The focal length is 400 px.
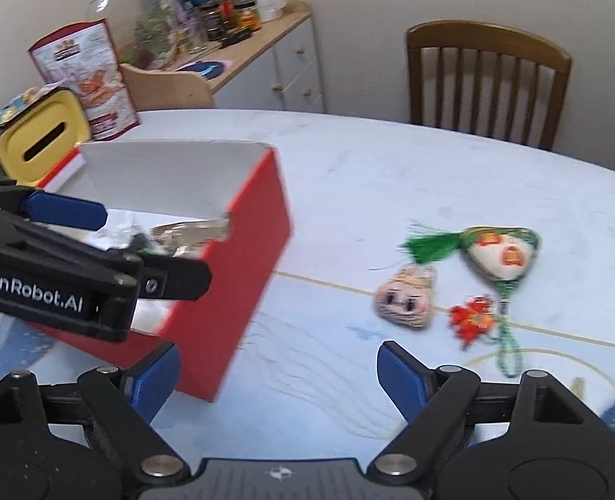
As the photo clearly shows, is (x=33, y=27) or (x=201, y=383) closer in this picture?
(x=201, y=383)

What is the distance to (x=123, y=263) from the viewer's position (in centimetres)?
12.1

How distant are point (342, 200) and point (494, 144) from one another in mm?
244

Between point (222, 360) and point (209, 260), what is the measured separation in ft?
0.293

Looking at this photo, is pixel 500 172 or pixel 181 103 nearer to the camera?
pixel 500 172

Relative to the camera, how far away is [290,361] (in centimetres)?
32.3

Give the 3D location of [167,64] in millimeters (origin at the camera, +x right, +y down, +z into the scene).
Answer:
(-318, -432, 812)

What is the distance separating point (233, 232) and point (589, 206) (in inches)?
16.61

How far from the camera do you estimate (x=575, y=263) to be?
351 millimetres

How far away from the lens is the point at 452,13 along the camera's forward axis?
91.0 centimetres

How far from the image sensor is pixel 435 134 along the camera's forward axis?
53.0 cm

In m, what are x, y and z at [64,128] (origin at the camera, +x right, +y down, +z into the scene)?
(-0.406, -0.208, 0.560)

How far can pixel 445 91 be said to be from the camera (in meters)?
1.009

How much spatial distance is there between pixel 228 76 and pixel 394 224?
497 millimetres

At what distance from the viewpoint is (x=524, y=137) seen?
0.970m

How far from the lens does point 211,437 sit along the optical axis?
28.1 centimetres

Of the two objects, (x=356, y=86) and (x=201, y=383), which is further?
(x=356, y=86)
